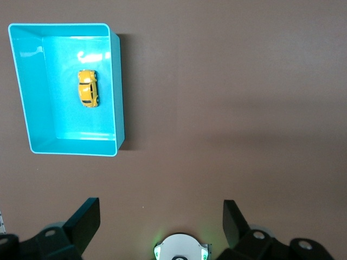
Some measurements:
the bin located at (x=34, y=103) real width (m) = 0.255
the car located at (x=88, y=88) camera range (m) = 0.576
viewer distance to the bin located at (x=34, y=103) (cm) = 56.7
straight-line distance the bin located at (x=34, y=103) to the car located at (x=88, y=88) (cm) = 15.0
